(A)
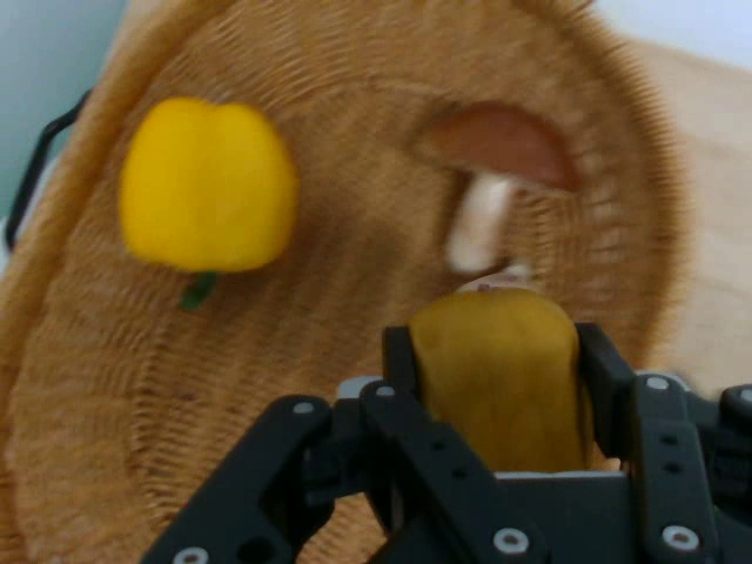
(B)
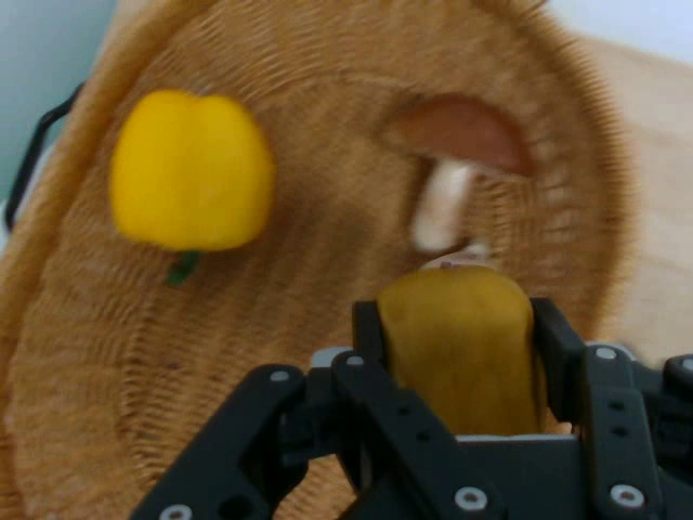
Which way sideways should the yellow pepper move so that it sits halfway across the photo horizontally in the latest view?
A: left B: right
B
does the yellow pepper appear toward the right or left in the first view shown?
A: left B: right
A
